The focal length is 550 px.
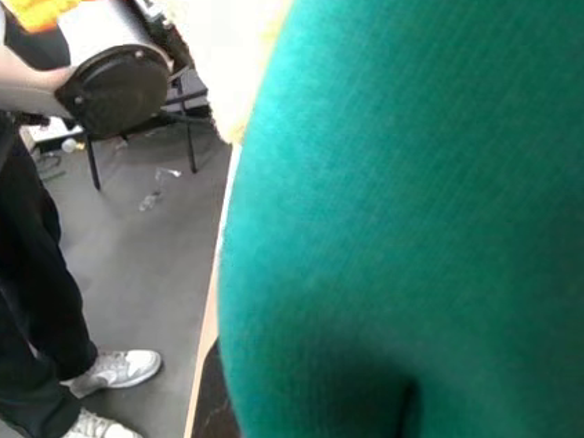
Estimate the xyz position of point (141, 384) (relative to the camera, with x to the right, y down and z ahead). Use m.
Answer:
(-0.349, 0.385, 1.277)

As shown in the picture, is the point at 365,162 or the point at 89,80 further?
the point at 89,80

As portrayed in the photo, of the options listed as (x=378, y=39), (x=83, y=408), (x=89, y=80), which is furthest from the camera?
(x=83, y=408)

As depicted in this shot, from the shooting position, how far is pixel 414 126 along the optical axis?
0.048 meters

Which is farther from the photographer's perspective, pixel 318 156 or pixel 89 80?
pixel 89 80

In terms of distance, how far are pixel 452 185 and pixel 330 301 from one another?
1.6cm

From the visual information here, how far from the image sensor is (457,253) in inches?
2.04

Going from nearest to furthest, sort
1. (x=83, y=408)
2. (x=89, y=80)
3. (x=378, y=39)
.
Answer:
(x=378, y=39), (x=89, y=80), (x=83, y=408)

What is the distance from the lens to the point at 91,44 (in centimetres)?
26.7

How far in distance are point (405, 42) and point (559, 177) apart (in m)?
0.019

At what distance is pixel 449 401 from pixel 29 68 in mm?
275

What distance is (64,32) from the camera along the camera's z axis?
26.1 centimetres

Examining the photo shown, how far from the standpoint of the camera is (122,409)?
1.227 m

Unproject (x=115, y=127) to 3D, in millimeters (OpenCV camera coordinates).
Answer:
(-94, -49, 289)

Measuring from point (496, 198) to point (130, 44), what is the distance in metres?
0.260

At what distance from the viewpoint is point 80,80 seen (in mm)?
264

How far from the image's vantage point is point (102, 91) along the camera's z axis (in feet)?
0.892

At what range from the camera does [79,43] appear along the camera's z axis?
10.39 inches

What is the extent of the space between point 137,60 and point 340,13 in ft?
0.829

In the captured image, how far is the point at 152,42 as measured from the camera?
284mm

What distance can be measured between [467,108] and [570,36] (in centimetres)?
1.1

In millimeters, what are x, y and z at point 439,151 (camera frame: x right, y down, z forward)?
(13, -6, 49)

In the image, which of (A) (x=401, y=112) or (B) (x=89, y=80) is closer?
(A) (x=401, y=112)
